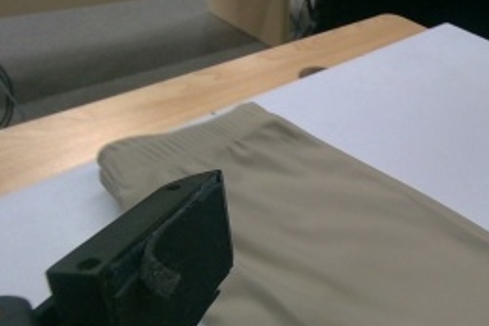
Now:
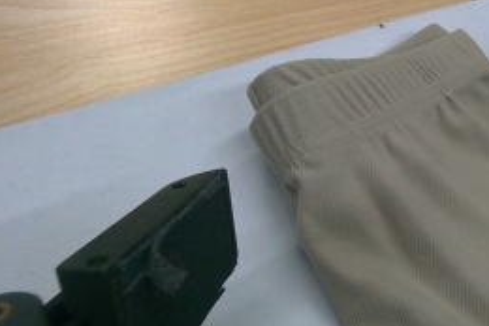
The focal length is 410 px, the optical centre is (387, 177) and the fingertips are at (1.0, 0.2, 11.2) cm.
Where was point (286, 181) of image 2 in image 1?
[116, 199]
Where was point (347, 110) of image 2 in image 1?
[152, 157]
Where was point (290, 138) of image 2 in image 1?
[115, 176]
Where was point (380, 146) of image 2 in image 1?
[178, 173]
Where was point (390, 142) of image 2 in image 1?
[185, 170]
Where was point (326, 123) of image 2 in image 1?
[136, 165]
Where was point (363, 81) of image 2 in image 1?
[166, 141]
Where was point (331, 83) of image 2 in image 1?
[142, 145]
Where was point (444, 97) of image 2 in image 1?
[234, 141]
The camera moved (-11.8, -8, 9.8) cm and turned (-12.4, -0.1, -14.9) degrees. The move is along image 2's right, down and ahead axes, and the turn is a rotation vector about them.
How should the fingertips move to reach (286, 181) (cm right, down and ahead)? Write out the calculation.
In image 1: (116, 199)
Lens distortion: small
Corrected for the turn = (116, 199) rotated by (12.4, 0.1, 14.9) degrees = (124, 38)
Parallax in x = 124 - 286 = -162 px
Pixels from centre = 124 - 387 = -263 px
Depth = (focal length · move right - pixels from centre · move ahead) / parallax = (410 · (-11.8) - (-263) · 9.8) / (-162) = (-4838 - (-2577.4)) / (-162) = -2260.6 / (-162) = 14.0 cm
Right of the camera = (x - centre x) · depth / focal length = (286 - 387) · 14.0 / 410 = -3.4 cm
Down from the camera = (y - centre y) · depth / focal length = (181 - 177) · 14.0 / 410 = 0.1 cm
Offset = (right, down, depth) - fingertips = (-3.4, 0.1, 14.0) - (1.0, 0.2, 11.2) = (-4.4, -0.1, 2.8) cm
Between the fingers? no
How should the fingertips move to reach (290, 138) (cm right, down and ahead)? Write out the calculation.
In image 1: (115, 176)
Lens distortion: small
Corrected for the turn = (115, 176) rotated by (12.4, 0.1, 14.9) degrees = (126, 13)
Parallax in x = 126 - 290 = -164 px
Pixels from centre = 126 - 387 = -261 px
Depth = (focal length · move right - pixels from centre · move ahead) / parallax = (410 · (-11.8) - (-261) · 9.8) / (-164) = (-4838 - (-2557.8)) / (-164) = -2280.2 / (-164) = 13.9 cm
Right of the camera = (x - centre x) · depth / focal length = (290 - 387) · 13.9 / 410 = -3.3 cm
Down from the camera = (y - centre y) · depth / focal length = (138 - 177) · 13.9 / 410 = -1.3 cm
Offset = (right, down, depth) - fingertips = (-3.3, -1.3, 13.9) - (1.0, 0.2, 11.2) = (-4.3, -1.5, 2.7) cm
Between the fingers? no
